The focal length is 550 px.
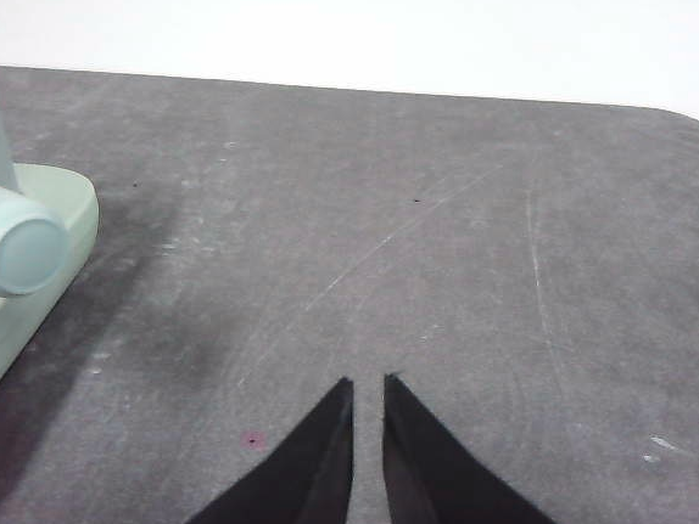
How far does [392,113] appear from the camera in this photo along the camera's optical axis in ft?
2.06

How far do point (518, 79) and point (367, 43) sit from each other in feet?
0.63

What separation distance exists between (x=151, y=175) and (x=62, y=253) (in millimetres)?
294

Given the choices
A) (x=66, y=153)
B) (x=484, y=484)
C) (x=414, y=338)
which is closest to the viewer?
(x=484, y=484)

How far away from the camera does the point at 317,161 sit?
1.659 feet

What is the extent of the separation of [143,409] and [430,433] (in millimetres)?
204

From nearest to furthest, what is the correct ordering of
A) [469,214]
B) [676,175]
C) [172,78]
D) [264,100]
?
[469,214], [676,175], [264,100], [172,78]

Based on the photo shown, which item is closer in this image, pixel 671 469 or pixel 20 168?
pixel 671 469

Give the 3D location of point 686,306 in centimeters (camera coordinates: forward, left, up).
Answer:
(35.3, -21.9, -2.9)

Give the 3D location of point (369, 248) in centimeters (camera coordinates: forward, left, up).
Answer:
(38.7, -1.4, 0.9)

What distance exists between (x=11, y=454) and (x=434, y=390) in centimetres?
19.1

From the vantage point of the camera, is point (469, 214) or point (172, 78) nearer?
point (469, 214)

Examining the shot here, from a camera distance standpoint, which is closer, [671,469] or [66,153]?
[671,469]

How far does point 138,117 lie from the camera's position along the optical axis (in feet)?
1.85

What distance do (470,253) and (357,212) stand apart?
0.10 meters

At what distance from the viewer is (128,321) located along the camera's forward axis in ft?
1.01

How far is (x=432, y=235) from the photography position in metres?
0.41

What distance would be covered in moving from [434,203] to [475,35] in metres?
0.31

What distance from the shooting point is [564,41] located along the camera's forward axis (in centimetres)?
65.5

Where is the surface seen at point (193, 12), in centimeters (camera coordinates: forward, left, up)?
(65.1, 18.2, 29.1)

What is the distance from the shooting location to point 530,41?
2.155 ft

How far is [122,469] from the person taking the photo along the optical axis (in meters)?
0.23

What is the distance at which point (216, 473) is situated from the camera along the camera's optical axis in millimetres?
234
